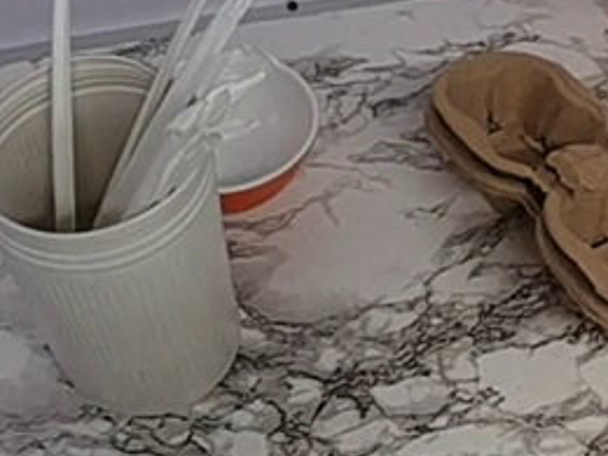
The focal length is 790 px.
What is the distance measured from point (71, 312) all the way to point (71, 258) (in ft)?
0.136

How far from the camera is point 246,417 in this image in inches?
16.07

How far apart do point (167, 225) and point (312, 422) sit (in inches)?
6.01

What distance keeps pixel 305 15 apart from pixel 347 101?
0.127 metres

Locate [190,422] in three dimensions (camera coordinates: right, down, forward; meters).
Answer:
(-0.061, 0.102, 0.407)

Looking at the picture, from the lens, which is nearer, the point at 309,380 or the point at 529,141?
the point at 309,380

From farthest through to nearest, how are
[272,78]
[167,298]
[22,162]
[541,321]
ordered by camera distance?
[272,78] → [541,321] → [22,162] → [167,298]

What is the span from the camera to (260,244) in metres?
0.476

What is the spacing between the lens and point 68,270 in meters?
0.304

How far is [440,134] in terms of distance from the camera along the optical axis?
1.516 feet

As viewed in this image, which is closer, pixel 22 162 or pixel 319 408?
pixel 22 162

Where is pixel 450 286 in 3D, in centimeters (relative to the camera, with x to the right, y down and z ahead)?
(8.4, 3.4, 45.3)

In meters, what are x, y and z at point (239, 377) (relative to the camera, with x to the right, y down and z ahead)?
(-0.036, 0.080, 0.422)

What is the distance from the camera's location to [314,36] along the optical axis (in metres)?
0.597

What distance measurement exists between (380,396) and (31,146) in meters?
0.217

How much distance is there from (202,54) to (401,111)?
0.270 metres

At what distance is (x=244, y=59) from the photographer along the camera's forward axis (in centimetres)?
49.4

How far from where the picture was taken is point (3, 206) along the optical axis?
353 millimetres

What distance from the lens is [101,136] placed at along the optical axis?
373 mm

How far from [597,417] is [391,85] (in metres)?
0.280

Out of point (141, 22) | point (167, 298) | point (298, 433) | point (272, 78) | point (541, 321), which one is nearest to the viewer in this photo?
point (167, 298)

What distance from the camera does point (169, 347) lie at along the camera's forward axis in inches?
14.33

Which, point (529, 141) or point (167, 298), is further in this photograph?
point (529, 141)
